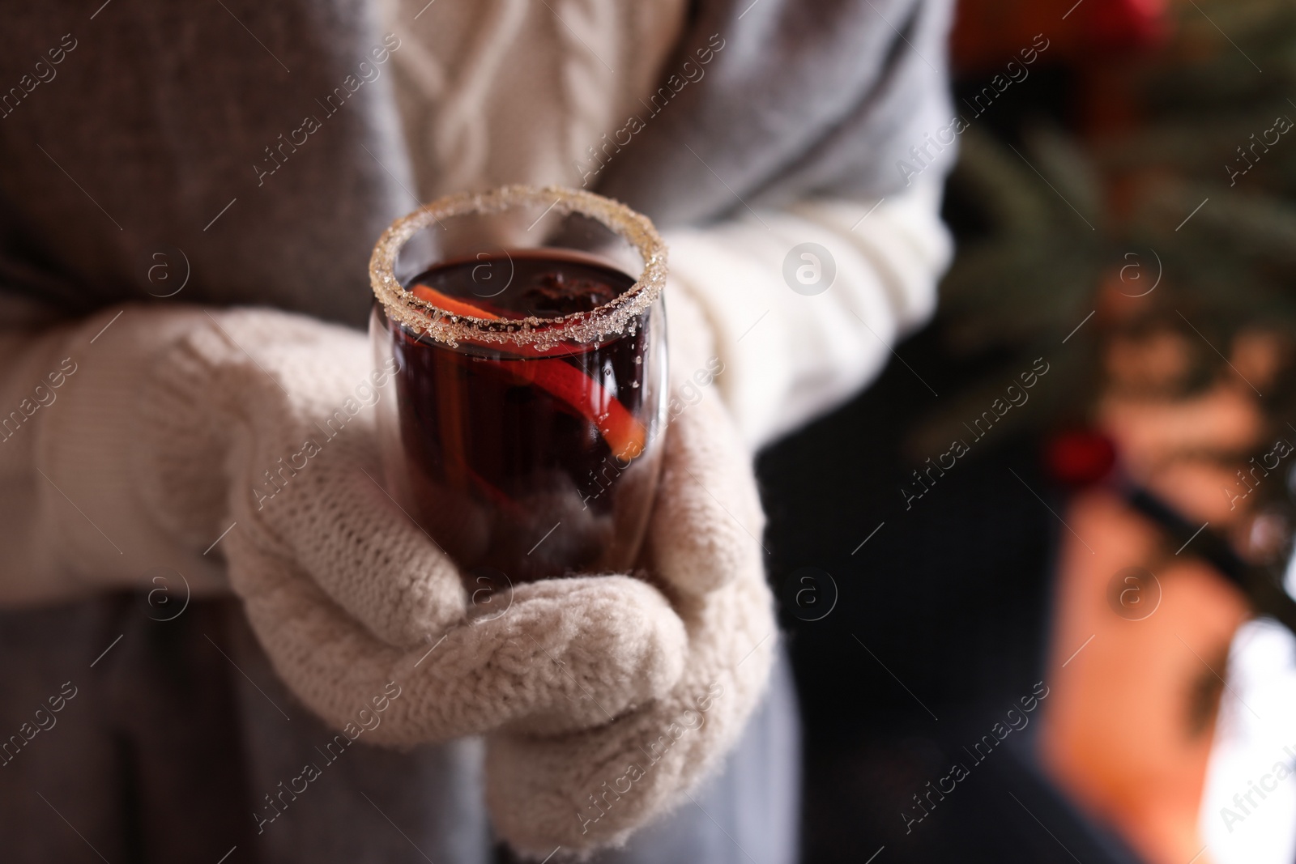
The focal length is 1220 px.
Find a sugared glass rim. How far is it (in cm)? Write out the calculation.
Pixel: (528, 325)
Edge pixels: (369, 278), (665, 266)
Apparent size = sqrt((665 - 369)**2 + (278 - 266)**2) = 296 px
Actual size ~ 7.8 cm
Distance = focal length * actual size / apparent size = 1220 * 7.8 / 296 = 32.1 cm
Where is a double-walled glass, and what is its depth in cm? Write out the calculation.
Pixel: (525, 377)
Edge pixels: (509, 187), (541, 576)
Apparent size = sqrt((541 - 509)**2 + (576 - 187)**2) = 390 px
Actual size ~ 10.8 cm
Distance = focal length * actual size / apparent size = 1220 * 10.8 / 390 = 33.8 cm
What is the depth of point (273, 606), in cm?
37.1
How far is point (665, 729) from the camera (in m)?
0.353
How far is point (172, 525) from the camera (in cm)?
43.0
